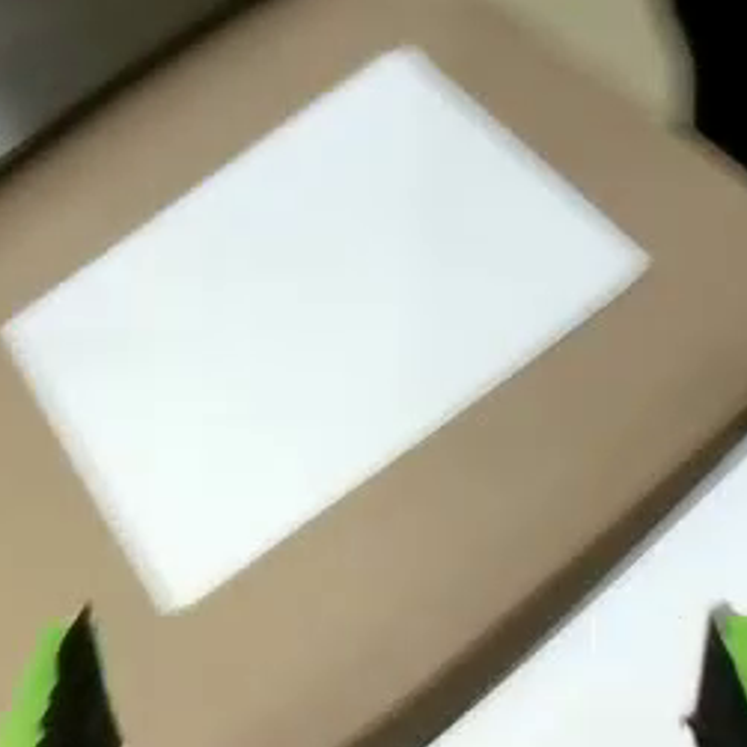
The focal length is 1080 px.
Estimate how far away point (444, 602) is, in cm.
48.1
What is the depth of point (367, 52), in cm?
66.1
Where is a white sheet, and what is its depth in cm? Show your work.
Pixel: (388, 254)
Opposite edges: (84, 475), (531, 153)
Size in pixels = sqrt((531 - 84)**2 + (475 - 153)**2) = 551 px
Actual size ~ 30.2 cm
Distance from the camera = focal length * actual size / size in pixels = 1080 * 30.2 / 551 = 59.2 cm
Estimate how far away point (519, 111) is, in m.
0.617
